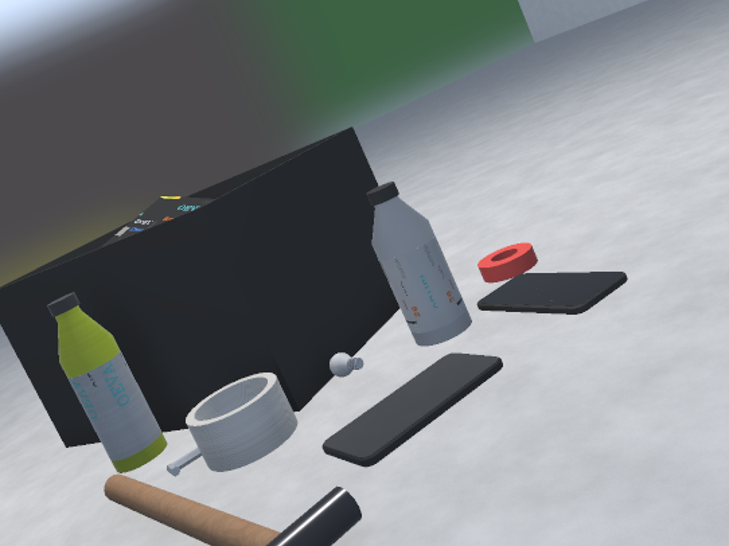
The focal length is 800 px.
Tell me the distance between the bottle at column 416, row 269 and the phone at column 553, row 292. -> 131 mm
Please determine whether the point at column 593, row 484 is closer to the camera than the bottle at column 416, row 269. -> yes
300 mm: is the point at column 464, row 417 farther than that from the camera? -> yes
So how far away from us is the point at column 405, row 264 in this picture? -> 776 mm
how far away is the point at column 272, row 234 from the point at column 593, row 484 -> 434 mm
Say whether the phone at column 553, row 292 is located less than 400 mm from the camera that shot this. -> no
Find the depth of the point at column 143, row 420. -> 826 mm
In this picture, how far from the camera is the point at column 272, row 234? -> 806 mm
